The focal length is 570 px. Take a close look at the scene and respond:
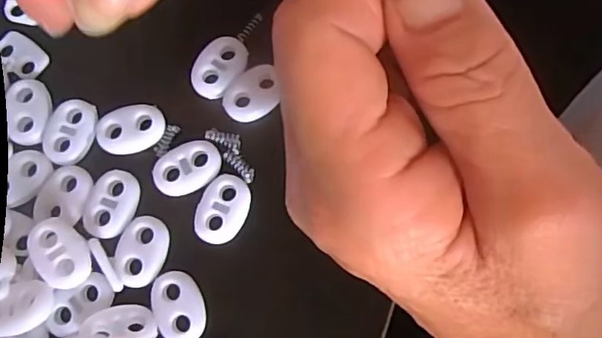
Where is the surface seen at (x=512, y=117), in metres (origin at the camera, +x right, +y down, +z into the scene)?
(0.041, -0.010, 0.110)

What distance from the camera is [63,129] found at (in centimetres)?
19.2

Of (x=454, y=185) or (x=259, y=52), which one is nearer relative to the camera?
(x=454, y=185)

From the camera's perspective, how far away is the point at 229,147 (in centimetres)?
19.2

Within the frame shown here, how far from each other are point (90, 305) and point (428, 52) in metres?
0.129

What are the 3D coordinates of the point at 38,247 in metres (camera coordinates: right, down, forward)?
(-0.080, 0.024, 0.175)

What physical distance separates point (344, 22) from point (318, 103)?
0.018m

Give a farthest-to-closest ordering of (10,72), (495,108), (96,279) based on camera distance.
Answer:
(10,72) > (96,279) > (495,108)

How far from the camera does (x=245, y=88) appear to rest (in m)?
0.193

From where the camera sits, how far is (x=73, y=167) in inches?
7.49

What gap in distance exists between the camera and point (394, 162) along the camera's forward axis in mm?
114

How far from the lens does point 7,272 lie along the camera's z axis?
17.5cm

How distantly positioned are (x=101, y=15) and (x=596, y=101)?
27.8 centimetres

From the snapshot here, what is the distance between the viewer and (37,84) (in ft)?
0.645

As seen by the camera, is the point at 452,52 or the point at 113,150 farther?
the point at 113,150

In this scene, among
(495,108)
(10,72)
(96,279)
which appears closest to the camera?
(495,108)

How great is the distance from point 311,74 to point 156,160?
9.3 cm

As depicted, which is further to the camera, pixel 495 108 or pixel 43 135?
pixel 43 135

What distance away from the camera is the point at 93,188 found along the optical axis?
0.612ft

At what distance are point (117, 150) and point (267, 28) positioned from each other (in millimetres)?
66

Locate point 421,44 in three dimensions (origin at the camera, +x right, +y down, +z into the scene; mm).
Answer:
(25, -26, 118)

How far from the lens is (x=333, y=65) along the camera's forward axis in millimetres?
115

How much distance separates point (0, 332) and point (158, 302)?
0.152 ft
